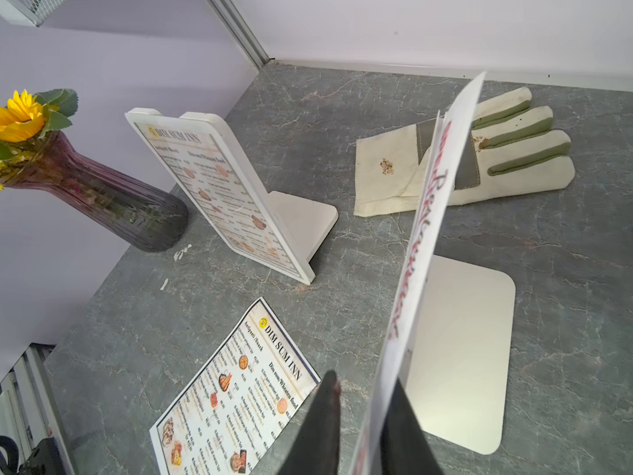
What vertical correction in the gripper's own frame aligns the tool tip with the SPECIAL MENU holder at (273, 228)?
down by 5.4 centimetres

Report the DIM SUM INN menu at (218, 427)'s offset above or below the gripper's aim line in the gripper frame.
down by 26.5 centimetres

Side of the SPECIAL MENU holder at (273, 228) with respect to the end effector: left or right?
left

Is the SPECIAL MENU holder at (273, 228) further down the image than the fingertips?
no

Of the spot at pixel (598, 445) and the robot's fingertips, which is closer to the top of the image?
the robot's fingertips

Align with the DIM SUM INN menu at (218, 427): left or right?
left

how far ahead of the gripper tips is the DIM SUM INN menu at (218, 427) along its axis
14.3 centimetres

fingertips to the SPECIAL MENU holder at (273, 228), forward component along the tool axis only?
20.9 centimetres

